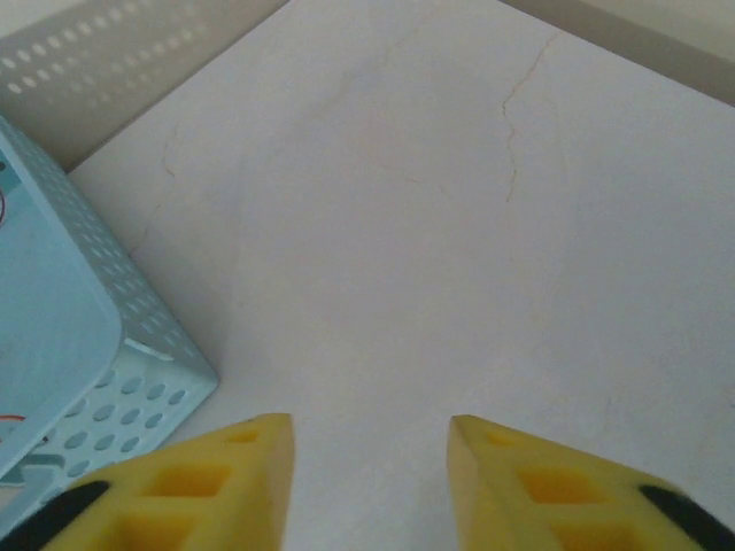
Operator: What's the lateral misalignment of the light blue perforated plastic basket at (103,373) relative to the jaws, in cm?
Robot: left by 9.0
Operator: how far ahead along the gripper direction is the light blue perforated plastic basket
(Unit: cm) Number only.
Robot: 5.1
